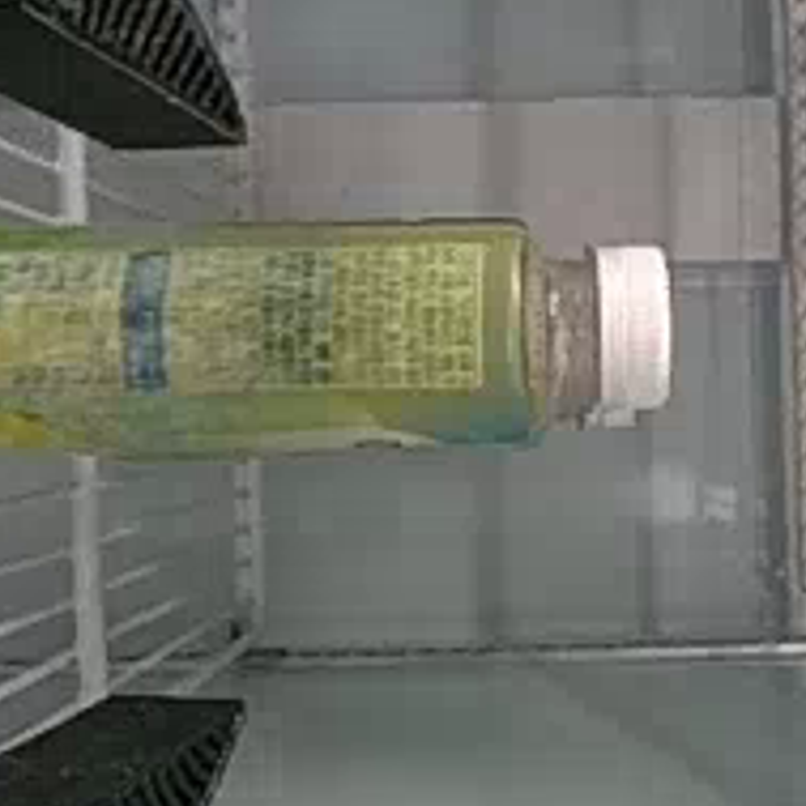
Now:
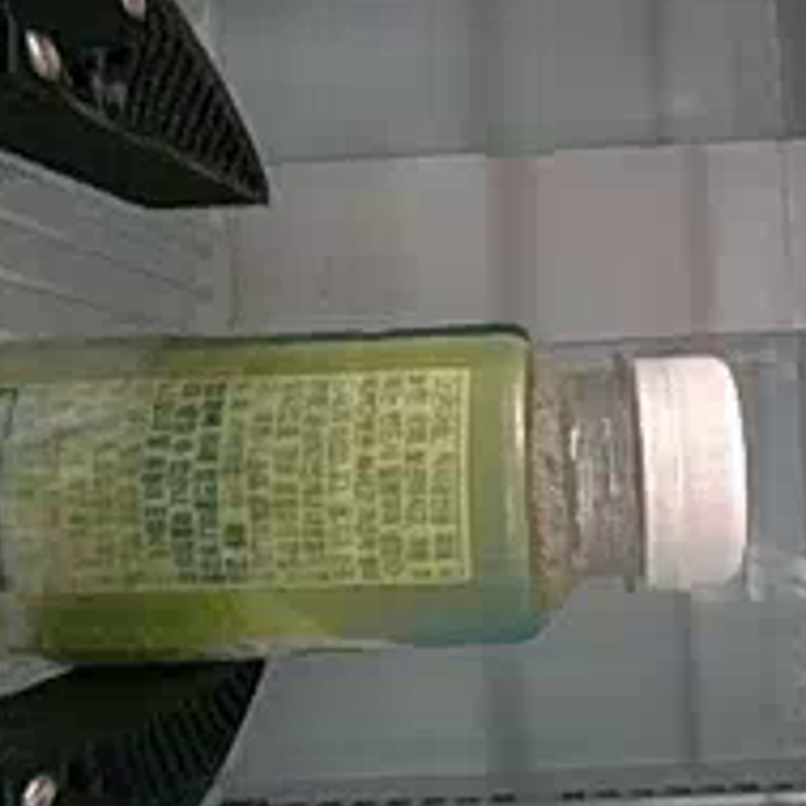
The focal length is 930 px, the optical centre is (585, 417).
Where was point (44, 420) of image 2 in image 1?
[190, 271]
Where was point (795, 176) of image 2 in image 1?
[750, 129]
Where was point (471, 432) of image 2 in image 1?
[484, 285]
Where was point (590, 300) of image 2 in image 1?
[570, 232]
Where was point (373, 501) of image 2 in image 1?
[417, 329]
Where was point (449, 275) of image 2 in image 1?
[449, 206]
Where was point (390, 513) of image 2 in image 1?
[429, 338]
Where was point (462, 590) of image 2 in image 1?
[476, 393]
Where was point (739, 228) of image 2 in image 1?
[700, 172]
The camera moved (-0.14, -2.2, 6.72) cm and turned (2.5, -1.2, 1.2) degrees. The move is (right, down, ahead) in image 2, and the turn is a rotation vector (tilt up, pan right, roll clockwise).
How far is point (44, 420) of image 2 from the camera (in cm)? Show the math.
In image 1: (190, 271)
Lens distortion: small
Corrected for the turn = (190, 271) rotated by (-2.5, 1.2, -1.2) degrees = (212, 321)
Parallax in x = 212 - 44 = 168 px
Pixels from centre = 212 - 585 = -373 px
Depth = (focal length × move right - pixels from centre × move ahead) / parallax = (930 × (-0.14) - (-373) × 6.72) / 168 = (-130.2 - (-2506.56)) / 168 = 2376.36 / 168 = 14.1 cm
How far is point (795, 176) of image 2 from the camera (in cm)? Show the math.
In image 1: (750, 129)
Lens distortion: small
Corrected for the turn = (750, 129) rotated by (-2.5, 1.2, -1.2) degrees = (762, 168)
Parallax in x = 762 - 795 = -33 px
Pixels from centre = 762 - 585 = 177 px
Depth = (focal length × move right - pixels from centre × move ahead) / parallax = (930 × (-0.14) - 177 × 6.72) / (-33) = (-130.2 - 1189.44) / (-33) = -1319.64 / (-33) = 40.0 cm
